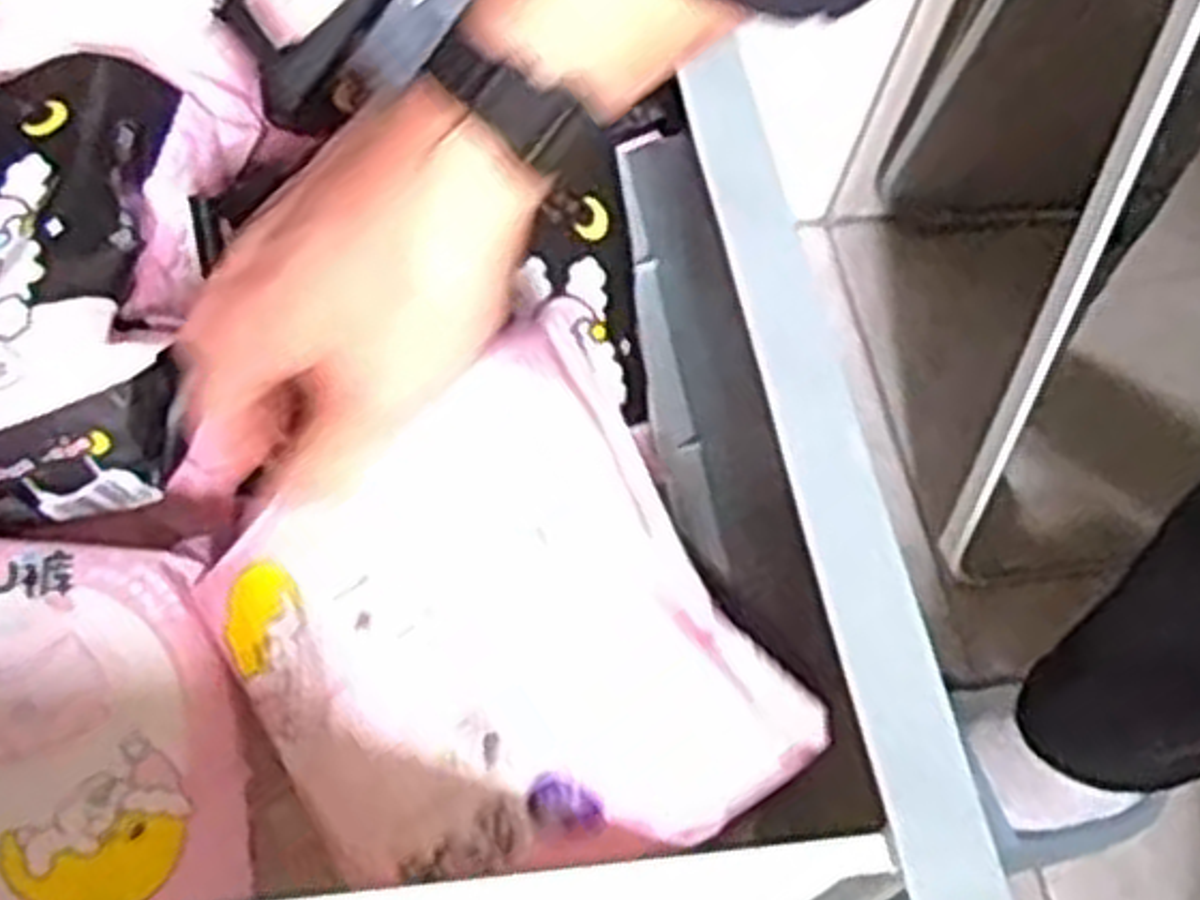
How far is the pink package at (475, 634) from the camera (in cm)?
43.9
